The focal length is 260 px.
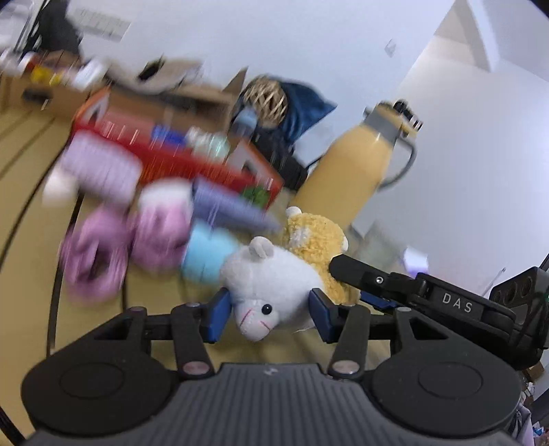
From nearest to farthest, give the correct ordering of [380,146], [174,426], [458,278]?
[174,426] < [380,146] < [458,278]

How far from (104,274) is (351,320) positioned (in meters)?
0.171

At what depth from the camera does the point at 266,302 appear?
14.0 cm

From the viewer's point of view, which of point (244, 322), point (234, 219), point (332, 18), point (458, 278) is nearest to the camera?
point (244, 322)

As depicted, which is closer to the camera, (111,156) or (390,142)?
(111,156)

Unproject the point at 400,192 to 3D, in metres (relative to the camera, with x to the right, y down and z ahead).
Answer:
(1.143, -0.333, 2.057)

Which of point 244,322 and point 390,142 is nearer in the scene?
point 244,322

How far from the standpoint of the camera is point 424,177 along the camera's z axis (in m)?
1.913

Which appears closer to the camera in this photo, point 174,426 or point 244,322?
point 174,426

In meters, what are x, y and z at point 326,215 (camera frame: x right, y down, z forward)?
(0.112, -0.030, 0.516)

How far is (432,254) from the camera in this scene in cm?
173.4

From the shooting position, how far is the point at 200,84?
83.6cm

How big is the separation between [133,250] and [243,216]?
0.164m

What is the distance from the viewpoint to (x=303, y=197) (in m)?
0.538

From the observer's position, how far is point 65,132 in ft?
0.973

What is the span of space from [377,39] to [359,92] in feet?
1.138

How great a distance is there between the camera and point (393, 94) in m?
1.311

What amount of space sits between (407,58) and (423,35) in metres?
0.248

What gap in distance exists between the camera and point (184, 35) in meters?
0.734

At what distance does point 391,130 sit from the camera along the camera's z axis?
1.486 feet

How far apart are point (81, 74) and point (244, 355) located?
50.4 centimetres

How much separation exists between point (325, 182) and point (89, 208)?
0.419m

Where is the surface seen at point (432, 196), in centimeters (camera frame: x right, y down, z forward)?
(134.4, -28.9, 183.3)
